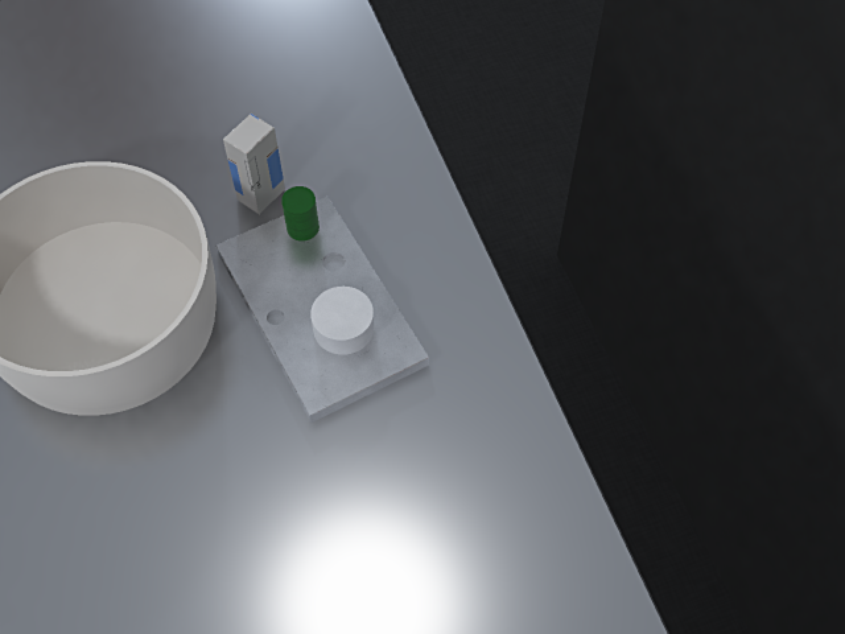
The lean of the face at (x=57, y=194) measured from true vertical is 2°.
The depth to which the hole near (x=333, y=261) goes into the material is 0.4 centimeters.
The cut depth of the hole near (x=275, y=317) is 0.6 centimeters.
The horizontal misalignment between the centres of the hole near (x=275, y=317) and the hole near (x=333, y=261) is 7.0 centimeters.
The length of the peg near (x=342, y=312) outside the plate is 2.4 centimeters.
